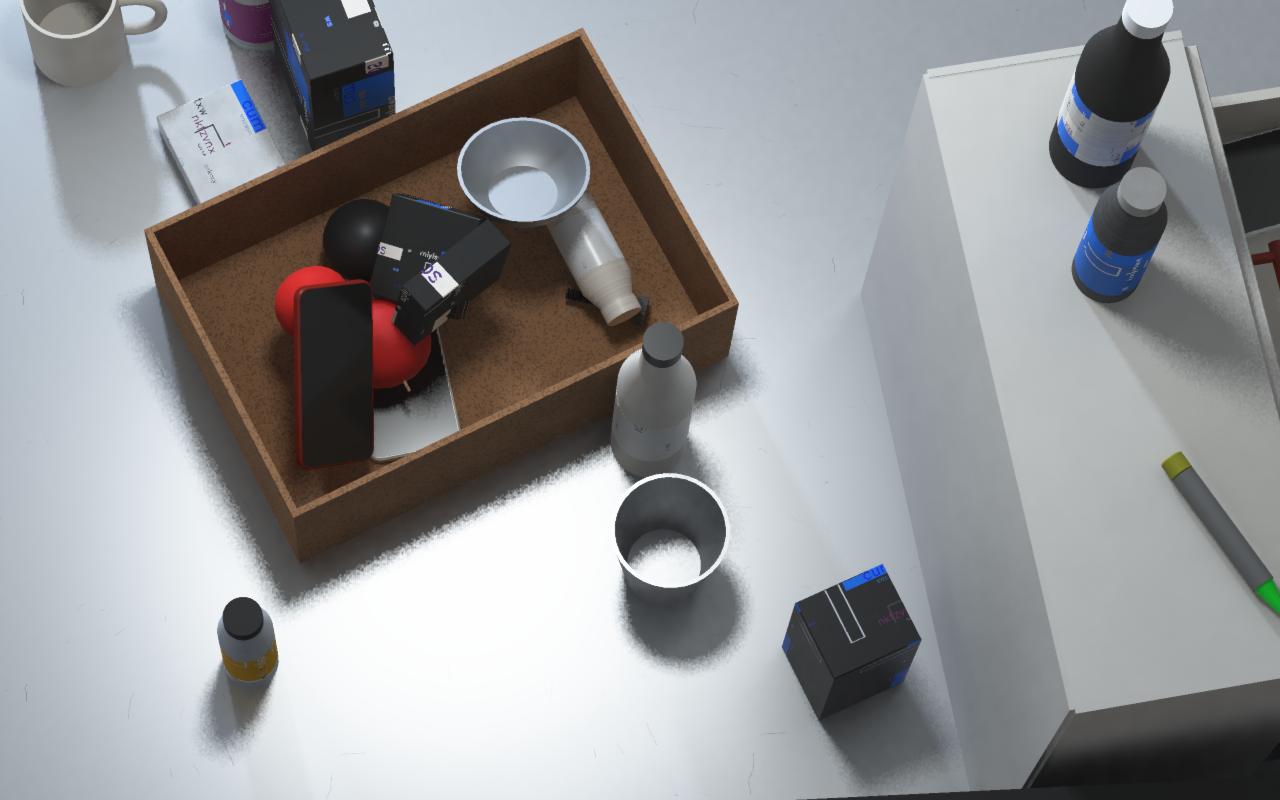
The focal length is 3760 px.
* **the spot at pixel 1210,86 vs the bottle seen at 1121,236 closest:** the bottle seen at 1121,236
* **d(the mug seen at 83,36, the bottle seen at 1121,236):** 0.9 m
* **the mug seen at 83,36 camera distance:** 3.0 m
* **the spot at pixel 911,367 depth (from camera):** 2.8 m
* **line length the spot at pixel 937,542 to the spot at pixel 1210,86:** 0.5 m
